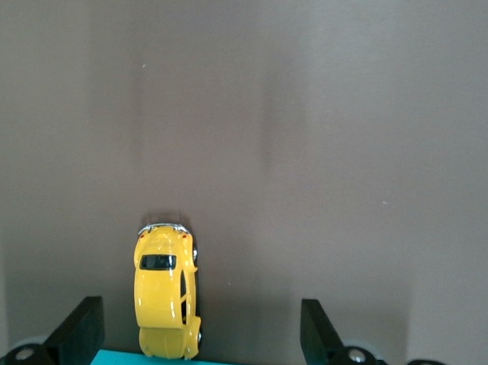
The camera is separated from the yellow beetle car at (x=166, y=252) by 9.5 in.
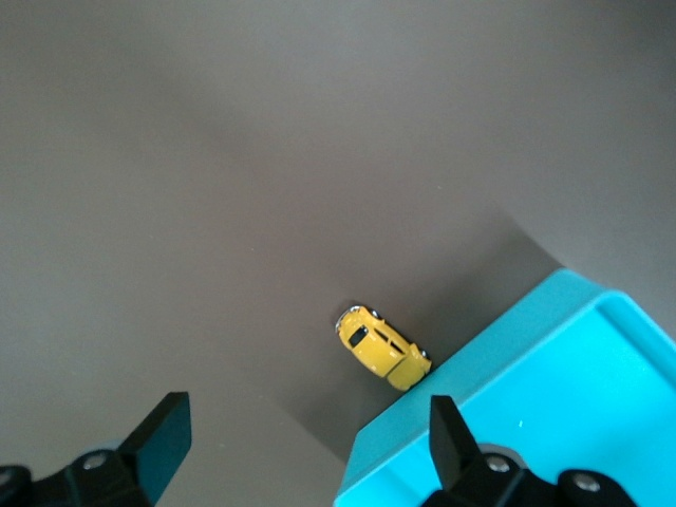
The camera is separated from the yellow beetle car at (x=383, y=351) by 16.2 in.
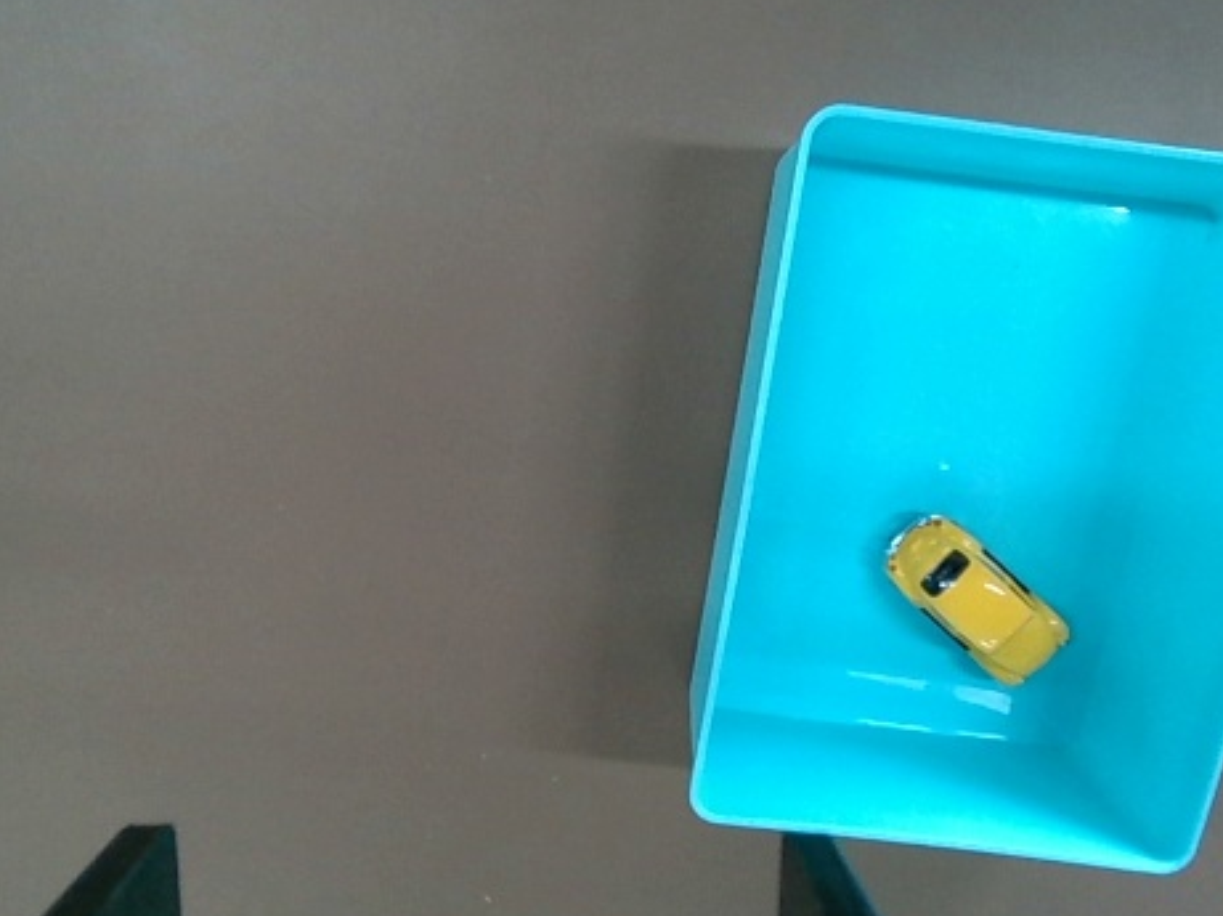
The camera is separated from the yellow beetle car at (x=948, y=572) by 20.5 in.
